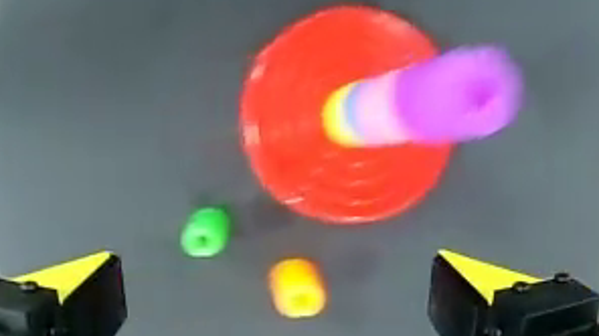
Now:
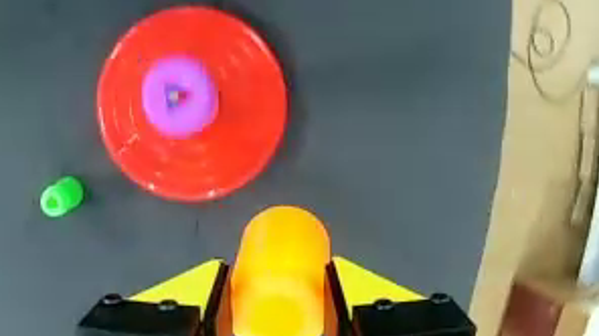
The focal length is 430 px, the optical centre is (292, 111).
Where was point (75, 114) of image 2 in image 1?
[212, 135]
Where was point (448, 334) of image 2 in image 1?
on the gripper
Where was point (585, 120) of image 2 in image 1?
out of view
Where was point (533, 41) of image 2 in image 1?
out of view
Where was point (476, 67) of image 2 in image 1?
out of view
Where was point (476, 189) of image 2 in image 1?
out of view
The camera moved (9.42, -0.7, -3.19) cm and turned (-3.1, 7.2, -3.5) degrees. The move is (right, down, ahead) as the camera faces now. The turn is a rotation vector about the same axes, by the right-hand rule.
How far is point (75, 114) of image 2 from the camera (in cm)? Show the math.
Same point in image 1: (212, 135)
Lens distortion: too large to triangulate
Depth ≈ 36.3 cm
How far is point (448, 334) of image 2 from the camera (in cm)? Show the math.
Same point in image 1: it moves with the camera, so can't triangulate
Depth ≈ 7.6 cm
